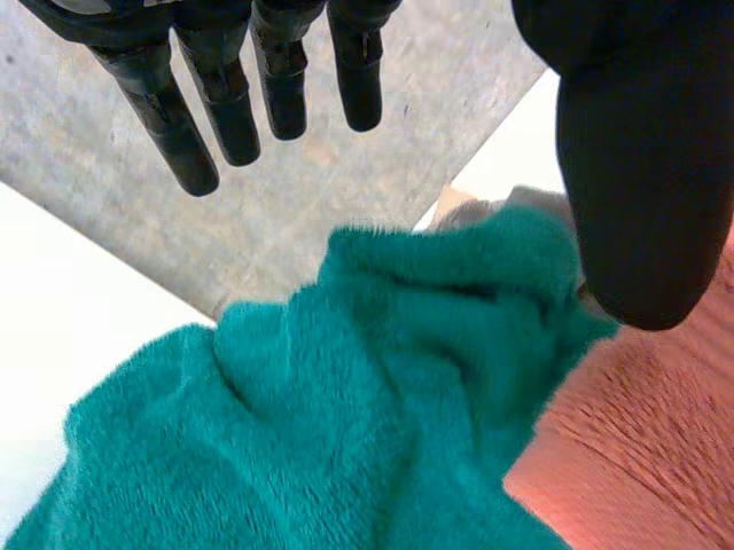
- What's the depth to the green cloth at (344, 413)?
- 6.8 in
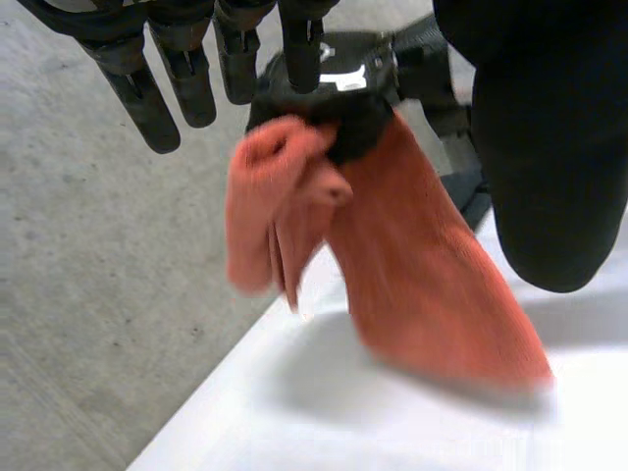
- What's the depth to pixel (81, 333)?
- 22.4 in
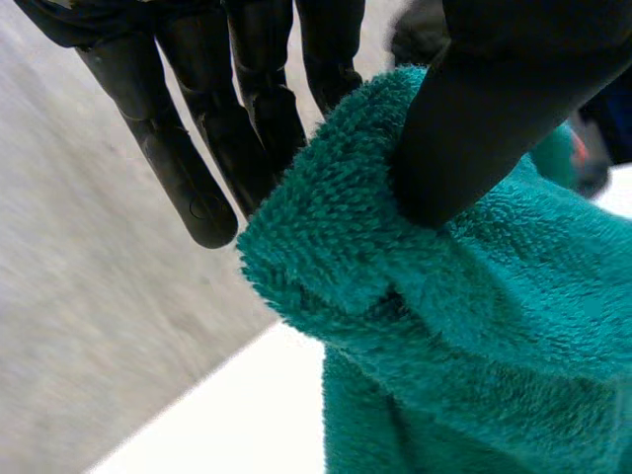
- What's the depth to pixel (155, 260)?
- 25.9 in
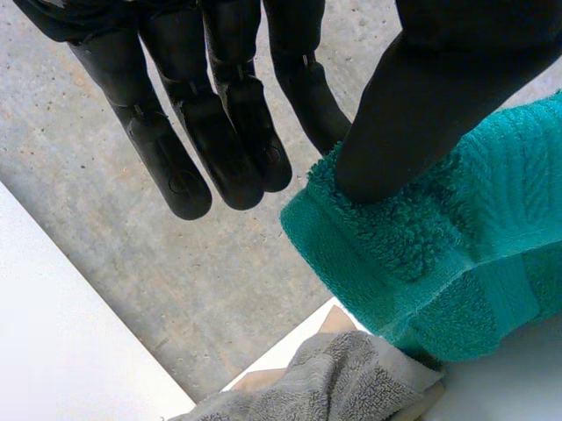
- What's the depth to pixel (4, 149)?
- 23.5 in
